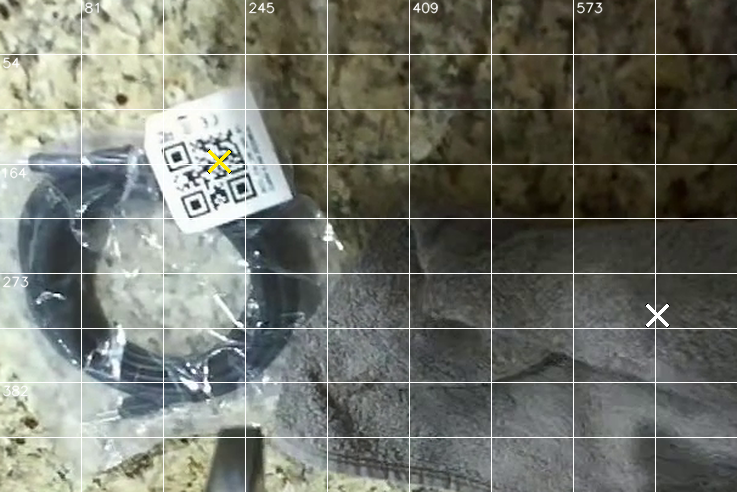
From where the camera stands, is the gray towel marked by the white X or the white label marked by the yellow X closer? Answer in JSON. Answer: {"value": "gray towel"}
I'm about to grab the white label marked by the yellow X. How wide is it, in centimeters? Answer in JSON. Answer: {"value_cm": 5.1}
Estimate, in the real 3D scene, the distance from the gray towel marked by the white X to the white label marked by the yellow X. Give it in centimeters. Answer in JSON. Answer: {"value_cm": 18.3}
